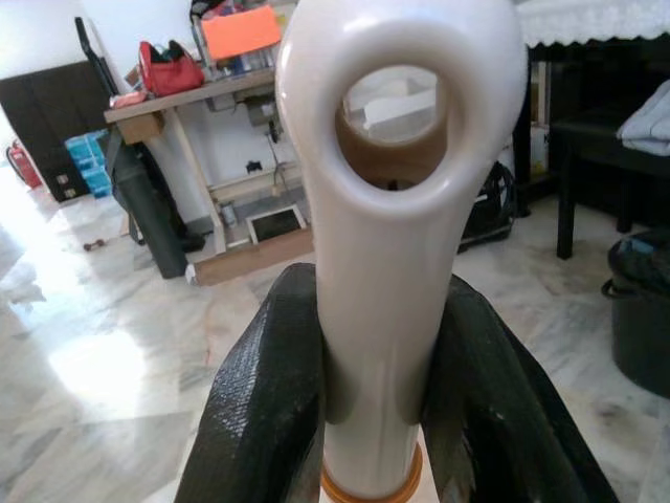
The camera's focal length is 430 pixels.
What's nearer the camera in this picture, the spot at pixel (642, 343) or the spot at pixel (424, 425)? The nearer one is the spot at pixel (424, 425).
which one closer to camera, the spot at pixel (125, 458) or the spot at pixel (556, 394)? The spot at pixel (556, 394) is the nearer one.
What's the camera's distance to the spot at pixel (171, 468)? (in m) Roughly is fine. Around 0.95 meters.
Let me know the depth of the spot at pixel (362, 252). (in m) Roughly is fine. Depth: 0.06 meters.
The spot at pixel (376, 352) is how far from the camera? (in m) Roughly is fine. Roughly 0.07 meters from the viewpoint.
